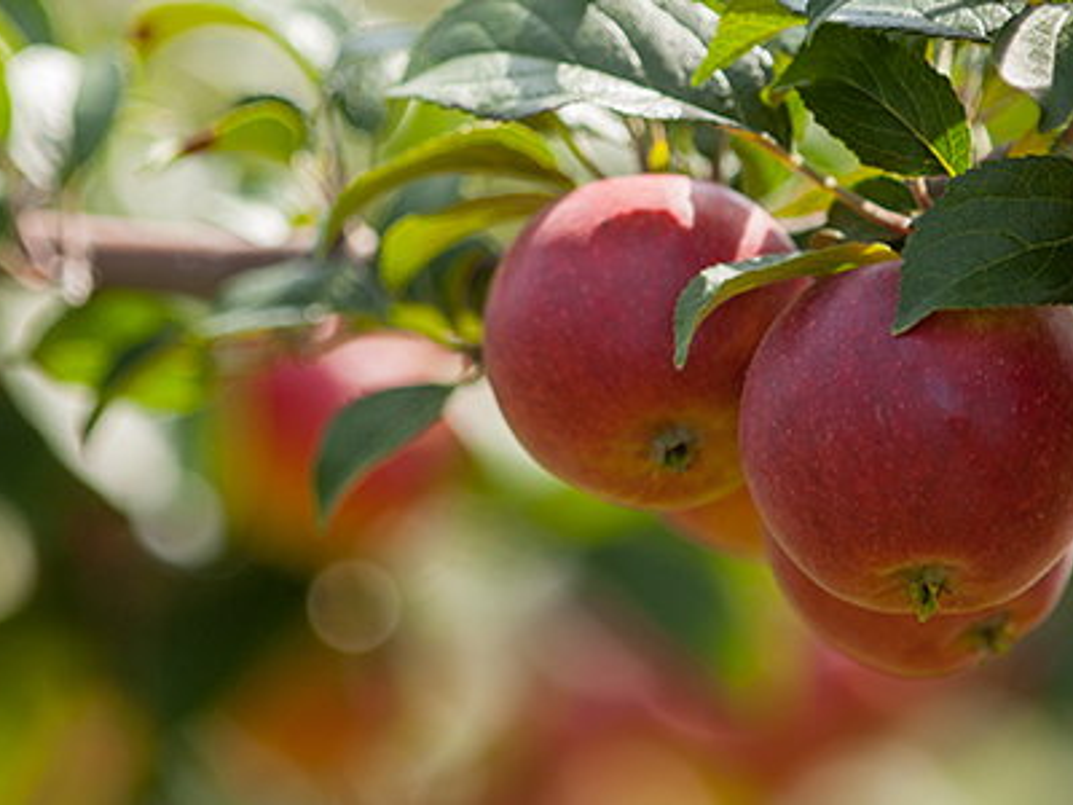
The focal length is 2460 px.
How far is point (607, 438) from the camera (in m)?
0.557
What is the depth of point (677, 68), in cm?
57.6
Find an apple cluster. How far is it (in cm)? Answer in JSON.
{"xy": [985, 403], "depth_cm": 48.2}
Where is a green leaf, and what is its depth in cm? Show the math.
Pixel: (457, 159)
Edges: (342, 191), (548, 151)
Apparent span = sqrt((548 - 342)^2 + (191 - 151)^2) = 210 px
True span ≈ 5.3 cm
Distance = focal length * true span / apparent span = 2460 * 5.3 / 210 = 62.1 cm
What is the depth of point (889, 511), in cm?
48.9
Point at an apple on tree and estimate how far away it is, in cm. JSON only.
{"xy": [926, 444], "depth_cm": 48.4}
